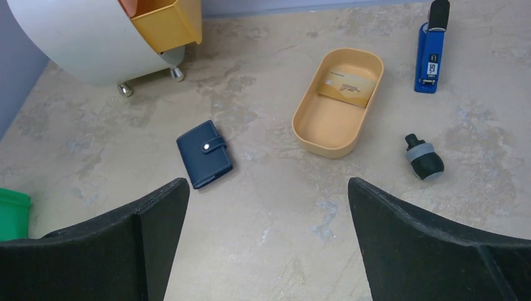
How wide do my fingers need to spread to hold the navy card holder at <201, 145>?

3 in

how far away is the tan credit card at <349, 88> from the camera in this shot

18 in

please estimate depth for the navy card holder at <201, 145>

18 in

